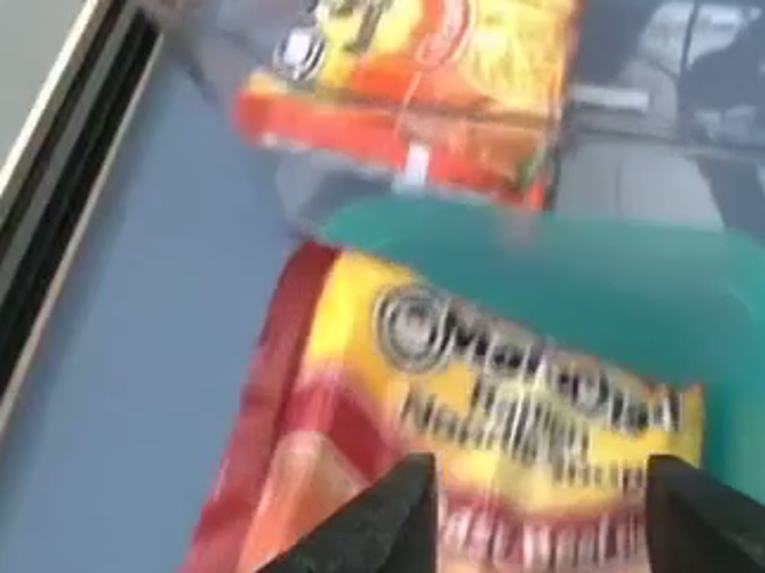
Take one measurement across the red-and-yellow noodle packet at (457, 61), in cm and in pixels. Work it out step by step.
Actual size ≈ 9.5 cm
Endpoints: (293, 28), (564, 84)
Size in the image = sqrt((564 - 293)^2 + (84 - 28)^2) = 277 px
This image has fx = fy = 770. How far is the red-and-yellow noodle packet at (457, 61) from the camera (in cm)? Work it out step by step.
Depth = focal length * actual size / size in the image = 770 * 9.5 / 277 = 26.4 cm
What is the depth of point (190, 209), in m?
0.30
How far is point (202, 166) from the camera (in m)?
0.31
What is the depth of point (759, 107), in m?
0.30
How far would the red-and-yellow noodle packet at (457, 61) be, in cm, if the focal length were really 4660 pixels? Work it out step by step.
Depth = focal length * actual size / size in the image = 4660 * 9.5 / 277 = 159.8 cm
